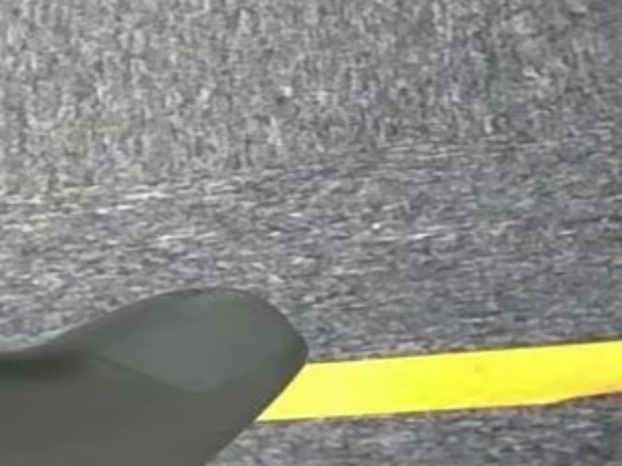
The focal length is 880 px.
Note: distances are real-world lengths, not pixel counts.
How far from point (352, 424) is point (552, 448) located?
115 millimetres

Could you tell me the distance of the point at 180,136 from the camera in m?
0.577

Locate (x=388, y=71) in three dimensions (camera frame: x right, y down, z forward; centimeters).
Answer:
(4.9, -10.2, 54.5)

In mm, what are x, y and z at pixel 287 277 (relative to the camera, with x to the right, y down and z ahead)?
(-15, 26, 546)

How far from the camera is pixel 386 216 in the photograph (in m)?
0.535

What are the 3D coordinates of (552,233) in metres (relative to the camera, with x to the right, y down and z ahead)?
(0.139, -0.001, 0.510)

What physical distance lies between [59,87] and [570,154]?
13.63 inches

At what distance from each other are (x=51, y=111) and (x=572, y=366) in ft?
1.244

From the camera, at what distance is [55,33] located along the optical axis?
24.09 inches

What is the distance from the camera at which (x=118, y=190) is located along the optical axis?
58.4cm

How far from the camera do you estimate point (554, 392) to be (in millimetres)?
506

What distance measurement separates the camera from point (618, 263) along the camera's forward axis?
500mm

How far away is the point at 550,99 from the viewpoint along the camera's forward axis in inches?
20.36

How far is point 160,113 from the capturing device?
58.3 centimetres

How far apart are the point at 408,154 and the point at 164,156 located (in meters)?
0.163

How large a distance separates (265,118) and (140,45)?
0.353ft

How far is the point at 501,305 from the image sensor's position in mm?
513

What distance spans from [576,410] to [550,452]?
28 mm
